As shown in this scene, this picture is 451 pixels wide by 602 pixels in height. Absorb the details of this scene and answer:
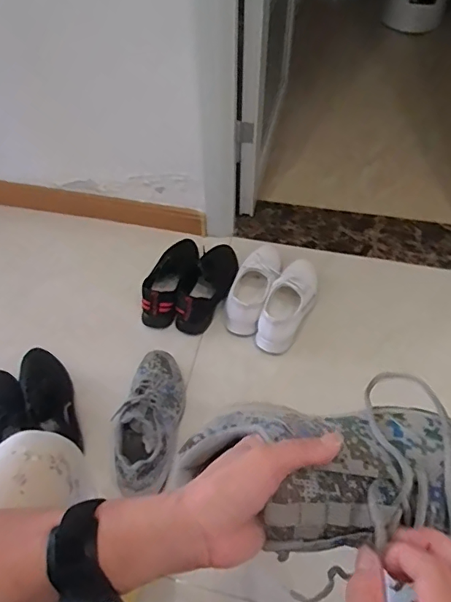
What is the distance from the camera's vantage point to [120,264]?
1190mm

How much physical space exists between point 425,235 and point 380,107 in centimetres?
61.4

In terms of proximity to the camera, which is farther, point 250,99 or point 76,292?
point 76,292

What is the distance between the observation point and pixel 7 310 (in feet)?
3.80

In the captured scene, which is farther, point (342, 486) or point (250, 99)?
point (250, 99)

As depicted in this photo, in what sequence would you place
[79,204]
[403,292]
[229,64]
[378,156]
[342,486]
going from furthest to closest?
[378,156] → [79,204] → [403,292] → [229,64] → [342,486]

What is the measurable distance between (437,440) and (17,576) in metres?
0.30

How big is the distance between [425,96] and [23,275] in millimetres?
1404

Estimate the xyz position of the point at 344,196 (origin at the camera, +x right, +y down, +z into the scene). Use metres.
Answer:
(0.351, -0.310, 1.440)

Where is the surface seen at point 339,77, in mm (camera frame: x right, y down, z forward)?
(425, -834, 1815)

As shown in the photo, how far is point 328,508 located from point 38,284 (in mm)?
1035

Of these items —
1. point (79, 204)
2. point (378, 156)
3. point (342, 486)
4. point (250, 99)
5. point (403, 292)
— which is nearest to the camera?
point (342, 486)

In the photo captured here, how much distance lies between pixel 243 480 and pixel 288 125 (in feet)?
4.88

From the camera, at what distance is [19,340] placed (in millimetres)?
1107

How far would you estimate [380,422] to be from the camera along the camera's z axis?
1.245ft

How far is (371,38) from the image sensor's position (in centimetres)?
211.1

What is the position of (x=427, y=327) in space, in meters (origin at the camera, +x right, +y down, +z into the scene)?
(0.454, 0.059, 1.114)

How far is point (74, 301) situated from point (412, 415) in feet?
3.06

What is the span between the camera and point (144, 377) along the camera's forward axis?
0.94 metres

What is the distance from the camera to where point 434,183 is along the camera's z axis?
1412 mm

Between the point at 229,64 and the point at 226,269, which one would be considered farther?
the point at 226,269

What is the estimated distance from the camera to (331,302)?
45.10 inches

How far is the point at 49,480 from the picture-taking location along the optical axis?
0.41 metres
